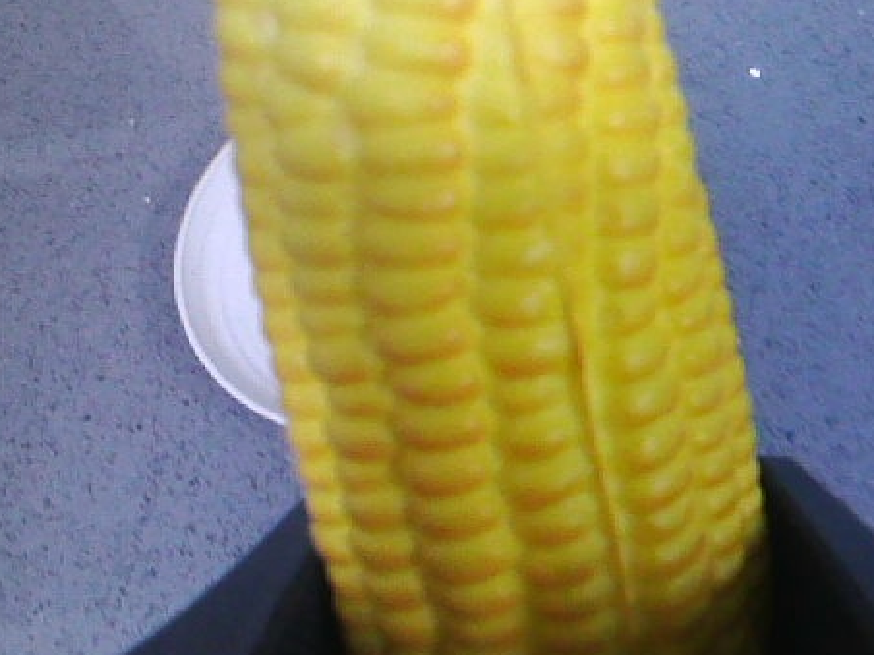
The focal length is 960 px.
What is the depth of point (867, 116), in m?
0.469
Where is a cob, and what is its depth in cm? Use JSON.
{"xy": [490, 275], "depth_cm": 8.1}
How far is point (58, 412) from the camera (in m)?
0.442
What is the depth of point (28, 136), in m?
0.516
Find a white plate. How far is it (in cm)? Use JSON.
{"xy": [215, 290], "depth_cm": 44.3}
